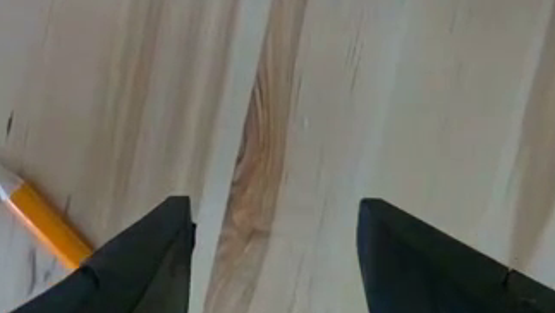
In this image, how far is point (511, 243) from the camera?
0.204m

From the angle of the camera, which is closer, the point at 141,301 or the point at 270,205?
the point at 141,301

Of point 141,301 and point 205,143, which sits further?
point 205,143

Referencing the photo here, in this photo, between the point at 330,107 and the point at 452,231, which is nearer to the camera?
the point at 330,107

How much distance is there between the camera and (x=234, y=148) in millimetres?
166

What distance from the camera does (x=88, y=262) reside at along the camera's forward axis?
0.076 metres

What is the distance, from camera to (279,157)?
0.171 metres

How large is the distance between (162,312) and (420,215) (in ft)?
0.428

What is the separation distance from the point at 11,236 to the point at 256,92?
81 millimetres

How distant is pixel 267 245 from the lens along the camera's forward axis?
0.576 feet

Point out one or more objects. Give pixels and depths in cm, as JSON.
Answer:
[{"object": "yellow pencil", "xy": [52, 233], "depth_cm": 14.9}]

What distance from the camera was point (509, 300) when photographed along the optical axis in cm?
7.0

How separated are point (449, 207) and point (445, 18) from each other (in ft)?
0.205

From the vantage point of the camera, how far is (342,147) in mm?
177

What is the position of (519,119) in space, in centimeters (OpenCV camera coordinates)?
(8.2, -1.3, 19.5)

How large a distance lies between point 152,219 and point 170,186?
7.1 cm

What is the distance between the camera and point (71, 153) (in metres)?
0.153

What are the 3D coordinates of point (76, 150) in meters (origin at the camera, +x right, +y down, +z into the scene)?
(-0.057, -0.002, 0.153)
